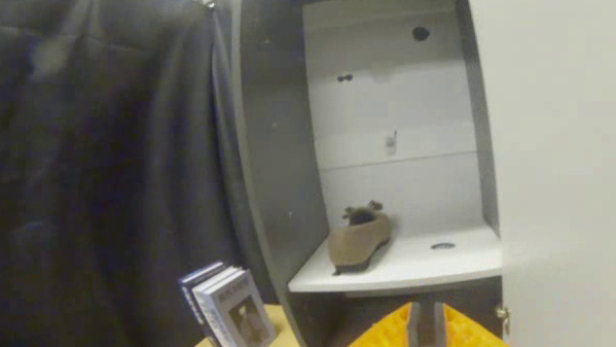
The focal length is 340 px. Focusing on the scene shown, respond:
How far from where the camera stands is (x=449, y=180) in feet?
2.003

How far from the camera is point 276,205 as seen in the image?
1.520ft

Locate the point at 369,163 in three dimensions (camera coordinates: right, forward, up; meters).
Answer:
(0.121, 0.656, 0.023)

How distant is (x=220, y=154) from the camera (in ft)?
2.724

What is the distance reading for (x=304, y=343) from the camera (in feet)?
1.325

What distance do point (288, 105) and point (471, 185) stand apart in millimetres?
387

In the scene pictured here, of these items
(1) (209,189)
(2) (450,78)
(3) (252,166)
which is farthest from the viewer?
(1) (209,189)

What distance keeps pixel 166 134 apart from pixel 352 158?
462 millimetres

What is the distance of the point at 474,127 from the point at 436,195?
172mm

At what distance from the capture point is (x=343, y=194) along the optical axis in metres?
0.679

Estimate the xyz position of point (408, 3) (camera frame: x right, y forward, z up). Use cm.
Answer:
(17.4, 58.3, 39.7)

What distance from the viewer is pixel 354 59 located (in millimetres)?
636

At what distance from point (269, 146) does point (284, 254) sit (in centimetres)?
16.8

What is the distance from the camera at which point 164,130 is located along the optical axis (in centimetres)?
76.7

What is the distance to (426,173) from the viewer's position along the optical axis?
24.55 inches

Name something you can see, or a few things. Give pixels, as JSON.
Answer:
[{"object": "shelf", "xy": [422, 267]}]

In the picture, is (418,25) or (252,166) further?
(418,25)
